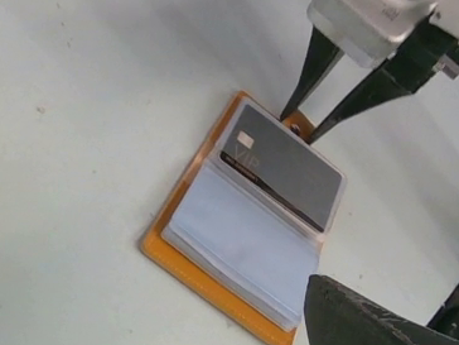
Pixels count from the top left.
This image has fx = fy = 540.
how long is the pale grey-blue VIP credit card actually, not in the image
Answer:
My estimate is 3.4 inches.
